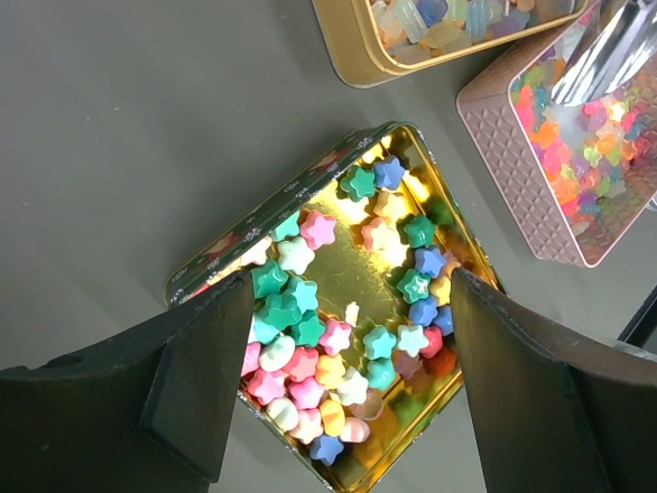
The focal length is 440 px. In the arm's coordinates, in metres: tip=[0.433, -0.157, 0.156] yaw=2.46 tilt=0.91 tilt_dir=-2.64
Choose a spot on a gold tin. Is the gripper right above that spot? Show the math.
Gold tin: at (362, 64)
Where the gripper would land: (264, 248)
Error right in the picture ≈ 0.055 m
Error up in the picture ≈ 0.108 m
Picture right, in the arm's axes = (cos(yaw), sin(yaw)) = (cos(2.46), sin(2.46)) = (-0.777, 0.630)
Picture up, in the arm's axes = (-sin(yaw), cos(yaw)) = (-0.630, -0.777)
Move = error right × picture right + error up × picture up = 0.055 × (-0.777, 0.630) + 0.108 × (-0.630, -0.777) = (-0.111, -0.049) m
Target = tip + move = (0.433, -0.157) + (-0.111, -0.049) = (0.322, -0.206) m
Length of the move = √((-0.111)² + (-0.049)²) = 0.121 m
Lined up (within 0.02 m)? 0.121 ≥ 0.02, so no
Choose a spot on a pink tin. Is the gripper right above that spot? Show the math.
Pink tin: at (484, 105)
Where the gripper would land: (264, 248)
Error right in the picture ≈ 0.161 m
Error up in the picture ≈ 0.096 m
Picture right, in the arm's axes = (cos(yaw), sin(yaw)) = (cos(2.46), sin(2.46)) = (-0.777, 0.630)
Picture up, in the arm's axes = (-sin(yaw), cos(yaw)) = (-0.630, -0.777)
Move = error right × picture right + error up × picture up = 0.161 × (-0.777, 0.630) + 0.096 × (-0.630, -0.777) = (-0.186, 0.027) m
Target = tip + move = (0.433, -0.157) + (-0.186, 0.027) = (0.247, -0.130) m
Length of the move = √((-0.186)² + 0.027²) = 0.188 m
Lined up (within 0.02 m)? 0.188 ≥ 0.02, so no
